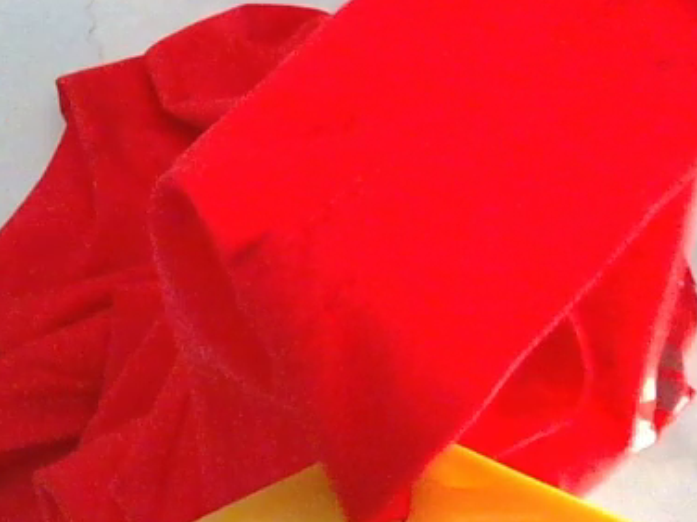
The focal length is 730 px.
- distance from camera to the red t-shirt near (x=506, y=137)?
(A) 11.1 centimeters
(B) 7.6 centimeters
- B
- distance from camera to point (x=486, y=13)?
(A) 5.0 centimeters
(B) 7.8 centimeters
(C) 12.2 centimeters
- B
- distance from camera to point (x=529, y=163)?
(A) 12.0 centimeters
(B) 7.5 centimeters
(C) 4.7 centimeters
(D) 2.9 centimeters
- B
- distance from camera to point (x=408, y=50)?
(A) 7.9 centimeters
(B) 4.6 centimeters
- A
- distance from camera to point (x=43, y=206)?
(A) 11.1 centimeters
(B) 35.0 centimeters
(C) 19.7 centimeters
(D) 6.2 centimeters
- B
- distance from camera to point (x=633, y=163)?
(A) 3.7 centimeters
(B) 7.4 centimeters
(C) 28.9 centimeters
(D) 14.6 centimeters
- B
